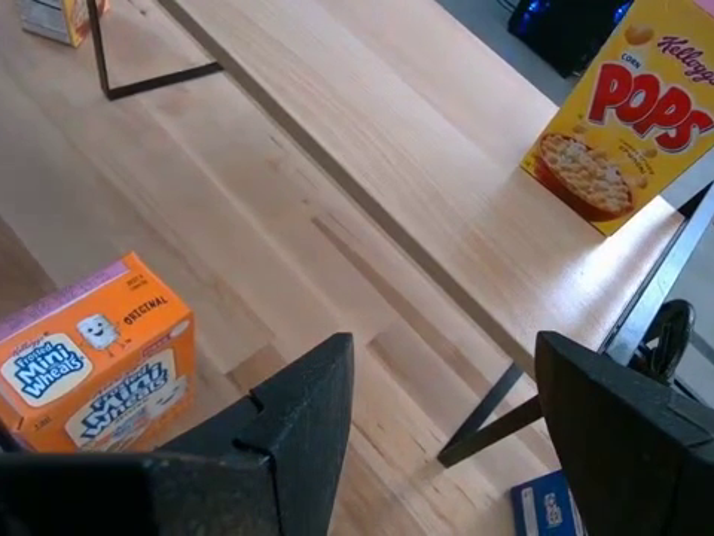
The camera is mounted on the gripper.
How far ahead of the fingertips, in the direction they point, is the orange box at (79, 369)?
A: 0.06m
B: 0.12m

A

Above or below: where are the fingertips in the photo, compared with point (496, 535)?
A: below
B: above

B

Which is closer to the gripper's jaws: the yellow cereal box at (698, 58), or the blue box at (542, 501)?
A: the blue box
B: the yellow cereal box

B

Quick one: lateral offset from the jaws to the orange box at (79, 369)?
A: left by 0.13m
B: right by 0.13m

A

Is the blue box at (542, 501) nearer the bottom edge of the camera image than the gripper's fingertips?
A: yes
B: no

A

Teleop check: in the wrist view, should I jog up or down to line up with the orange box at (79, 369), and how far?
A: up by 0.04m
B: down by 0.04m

B

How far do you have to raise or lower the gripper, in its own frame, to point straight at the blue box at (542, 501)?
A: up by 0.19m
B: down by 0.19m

B

